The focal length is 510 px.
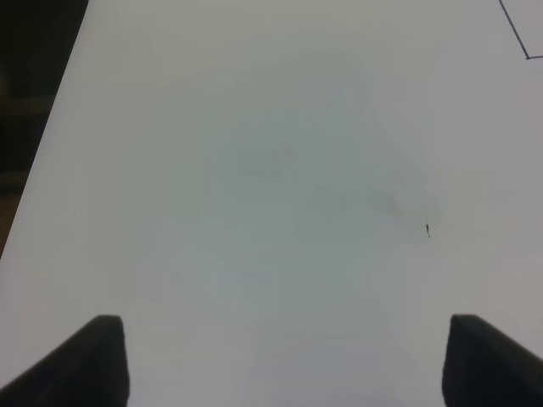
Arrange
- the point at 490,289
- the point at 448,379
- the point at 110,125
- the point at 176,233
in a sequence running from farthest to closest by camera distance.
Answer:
the point at 110,125 → the point at 176,233 → the point at 490,289 → the point at 448,379

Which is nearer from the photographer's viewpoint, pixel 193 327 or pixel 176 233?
pixel 193 327

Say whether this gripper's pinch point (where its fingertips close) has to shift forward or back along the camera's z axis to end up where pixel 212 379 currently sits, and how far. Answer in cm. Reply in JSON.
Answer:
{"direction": "forward", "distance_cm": 22.5}

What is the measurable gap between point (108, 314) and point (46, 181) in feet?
0.486

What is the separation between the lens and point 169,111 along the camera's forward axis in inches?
19.21

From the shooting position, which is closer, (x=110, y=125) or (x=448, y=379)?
(x=448, y=379)

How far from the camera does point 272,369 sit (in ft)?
1.144

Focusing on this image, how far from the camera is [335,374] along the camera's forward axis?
1.127 feet

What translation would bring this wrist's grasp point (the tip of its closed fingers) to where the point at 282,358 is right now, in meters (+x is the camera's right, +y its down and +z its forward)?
(0.001, 0.073, 0.229)

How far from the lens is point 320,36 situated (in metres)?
0.526

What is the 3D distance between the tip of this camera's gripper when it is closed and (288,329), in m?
0.246

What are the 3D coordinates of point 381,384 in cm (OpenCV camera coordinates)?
(6.8, 11.6, 33.8)

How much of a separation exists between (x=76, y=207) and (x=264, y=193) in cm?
15.9

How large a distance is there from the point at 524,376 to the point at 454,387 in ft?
0.070

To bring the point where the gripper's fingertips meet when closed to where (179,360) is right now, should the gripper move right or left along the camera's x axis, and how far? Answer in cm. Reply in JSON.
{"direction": "left", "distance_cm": 7.0}

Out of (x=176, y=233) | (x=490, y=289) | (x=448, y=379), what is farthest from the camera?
(x=176, y=233)

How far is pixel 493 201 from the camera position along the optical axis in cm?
40.4

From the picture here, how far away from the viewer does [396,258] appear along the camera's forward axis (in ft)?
1.263

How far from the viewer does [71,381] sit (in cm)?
9.8

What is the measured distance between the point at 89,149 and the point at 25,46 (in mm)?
316

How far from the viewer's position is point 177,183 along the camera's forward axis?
441 mm

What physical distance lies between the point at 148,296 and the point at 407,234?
20.1cm

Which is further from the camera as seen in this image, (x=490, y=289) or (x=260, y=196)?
(x=260, y=196)

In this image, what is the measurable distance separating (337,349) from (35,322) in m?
0.222

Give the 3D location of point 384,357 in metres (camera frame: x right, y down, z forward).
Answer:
(0.073, 0.101, 0.347)

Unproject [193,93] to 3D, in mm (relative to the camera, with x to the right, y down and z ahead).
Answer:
(-80, -109, 498)

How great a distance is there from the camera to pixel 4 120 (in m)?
0.771
